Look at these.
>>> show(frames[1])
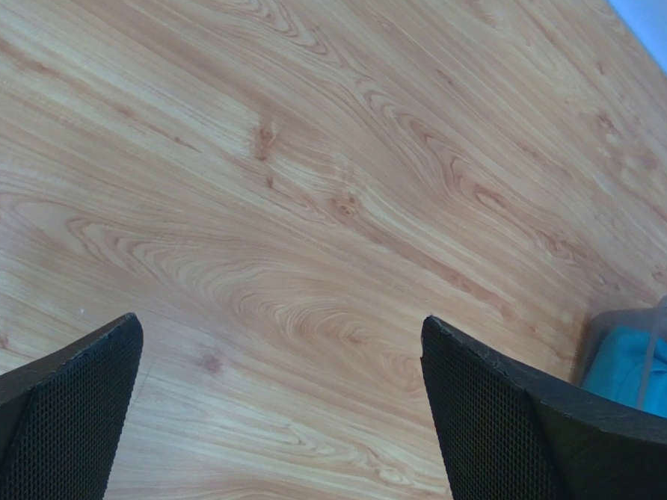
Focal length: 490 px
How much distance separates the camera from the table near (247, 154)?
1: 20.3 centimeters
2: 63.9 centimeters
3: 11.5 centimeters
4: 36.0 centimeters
4
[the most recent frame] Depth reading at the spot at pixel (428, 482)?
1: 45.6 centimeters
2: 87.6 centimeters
1
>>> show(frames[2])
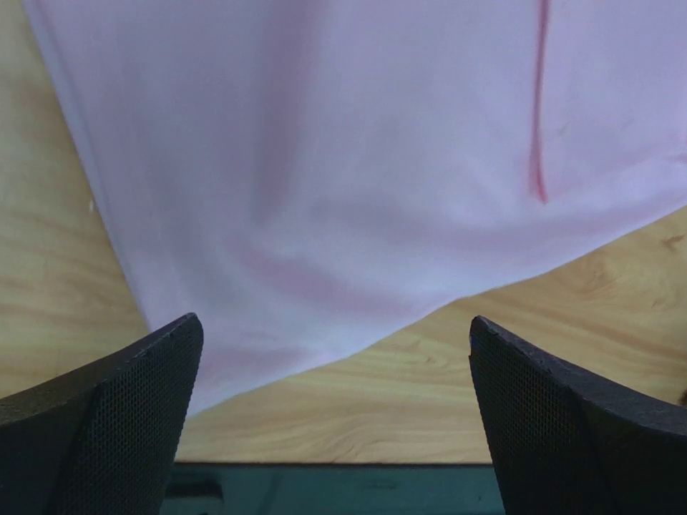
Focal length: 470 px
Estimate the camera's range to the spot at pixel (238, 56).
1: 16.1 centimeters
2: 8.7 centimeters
1
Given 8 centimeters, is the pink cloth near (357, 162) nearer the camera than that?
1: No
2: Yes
1
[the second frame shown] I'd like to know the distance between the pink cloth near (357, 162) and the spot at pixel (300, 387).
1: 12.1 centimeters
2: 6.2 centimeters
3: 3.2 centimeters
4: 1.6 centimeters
1
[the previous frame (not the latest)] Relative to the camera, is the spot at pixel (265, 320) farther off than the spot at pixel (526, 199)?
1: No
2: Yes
1
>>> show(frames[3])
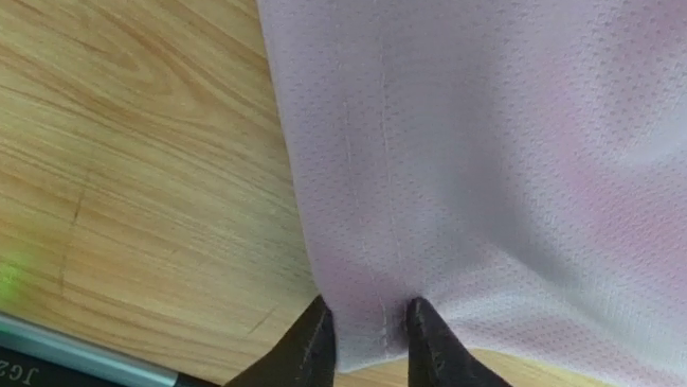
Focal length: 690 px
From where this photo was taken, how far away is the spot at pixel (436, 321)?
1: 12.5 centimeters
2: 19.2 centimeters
1
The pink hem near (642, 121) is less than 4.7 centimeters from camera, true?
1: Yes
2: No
2
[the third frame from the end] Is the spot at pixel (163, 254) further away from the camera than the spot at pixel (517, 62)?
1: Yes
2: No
2
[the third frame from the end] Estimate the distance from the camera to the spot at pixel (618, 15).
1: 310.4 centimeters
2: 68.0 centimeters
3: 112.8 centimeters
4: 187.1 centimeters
2
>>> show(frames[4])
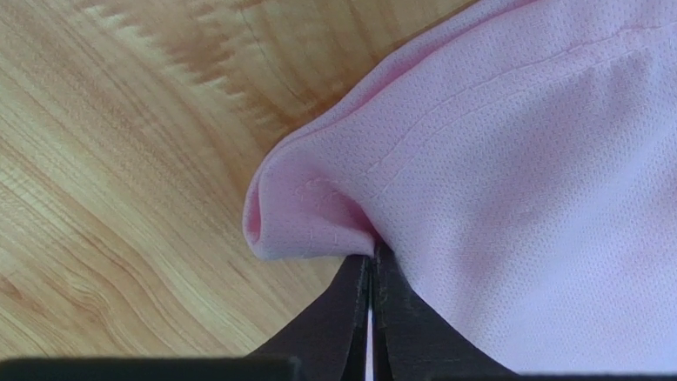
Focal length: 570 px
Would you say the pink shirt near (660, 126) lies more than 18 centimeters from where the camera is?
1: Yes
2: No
2
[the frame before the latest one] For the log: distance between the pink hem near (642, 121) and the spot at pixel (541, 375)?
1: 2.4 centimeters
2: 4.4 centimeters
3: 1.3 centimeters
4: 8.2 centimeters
4
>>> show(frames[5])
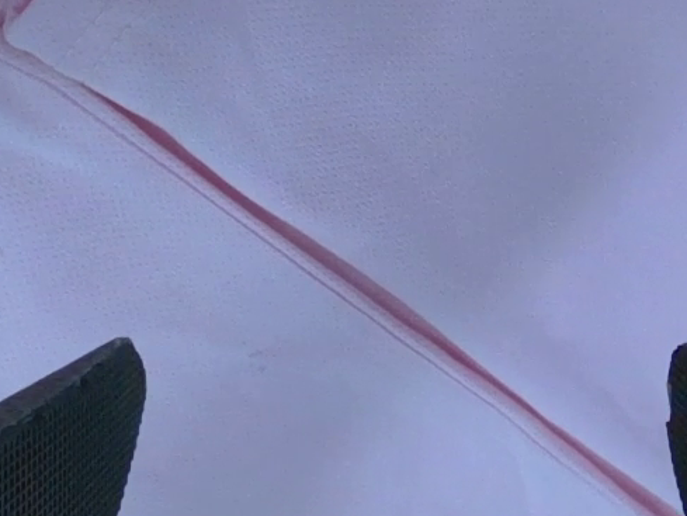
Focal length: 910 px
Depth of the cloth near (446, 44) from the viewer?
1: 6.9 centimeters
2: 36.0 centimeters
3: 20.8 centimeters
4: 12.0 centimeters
3
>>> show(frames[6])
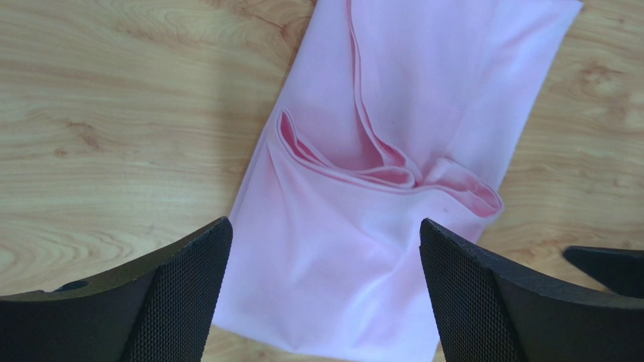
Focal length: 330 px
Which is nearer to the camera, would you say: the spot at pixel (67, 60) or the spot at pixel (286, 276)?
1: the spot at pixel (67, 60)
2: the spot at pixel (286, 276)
1
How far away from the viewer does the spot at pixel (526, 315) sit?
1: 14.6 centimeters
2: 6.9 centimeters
2
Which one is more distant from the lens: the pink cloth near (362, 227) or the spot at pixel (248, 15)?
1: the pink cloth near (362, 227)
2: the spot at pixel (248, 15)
1
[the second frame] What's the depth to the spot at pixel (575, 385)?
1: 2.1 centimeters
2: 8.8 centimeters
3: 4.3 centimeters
2
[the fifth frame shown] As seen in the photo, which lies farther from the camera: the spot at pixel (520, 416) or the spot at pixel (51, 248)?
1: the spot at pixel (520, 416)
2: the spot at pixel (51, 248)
1
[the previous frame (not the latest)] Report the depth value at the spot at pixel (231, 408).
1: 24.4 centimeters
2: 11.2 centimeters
1
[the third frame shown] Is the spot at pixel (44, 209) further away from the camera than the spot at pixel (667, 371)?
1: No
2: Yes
1
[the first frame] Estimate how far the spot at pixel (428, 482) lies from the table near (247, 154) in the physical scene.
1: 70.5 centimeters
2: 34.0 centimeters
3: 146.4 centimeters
2
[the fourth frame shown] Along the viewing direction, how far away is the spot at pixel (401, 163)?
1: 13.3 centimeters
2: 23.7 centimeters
1
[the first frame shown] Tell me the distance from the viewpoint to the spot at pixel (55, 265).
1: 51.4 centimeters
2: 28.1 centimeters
2
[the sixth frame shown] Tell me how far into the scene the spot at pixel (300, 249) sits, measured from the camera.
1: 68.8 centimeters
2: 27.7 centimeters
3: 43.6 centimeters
2
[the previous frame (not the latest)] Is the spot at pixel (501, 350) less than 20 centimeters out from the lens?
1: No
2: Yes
1
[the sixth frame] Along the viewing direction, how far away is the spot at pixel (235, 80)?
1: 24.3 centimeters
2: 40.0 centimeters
1
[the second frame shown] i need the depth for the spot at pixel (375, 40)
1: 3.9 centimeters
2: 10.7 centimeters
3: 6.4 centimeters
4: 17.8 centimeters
4
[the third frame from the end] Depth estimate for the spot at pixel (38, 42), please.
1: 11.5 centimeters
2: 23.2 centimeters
1
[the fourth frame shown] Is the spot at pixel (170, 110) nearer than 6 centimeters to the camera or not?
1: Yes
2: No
2
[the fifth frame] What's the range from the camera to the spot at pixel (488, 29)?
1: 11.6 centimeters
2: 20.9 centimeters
2
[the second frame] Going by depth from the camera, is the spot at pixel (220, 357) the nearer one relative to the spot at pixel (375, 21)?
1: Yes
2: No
2
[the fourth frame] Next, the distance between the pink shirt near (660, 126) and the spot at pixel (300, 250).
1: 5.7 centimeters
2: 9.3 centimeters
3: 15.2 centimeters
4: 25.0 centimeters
2
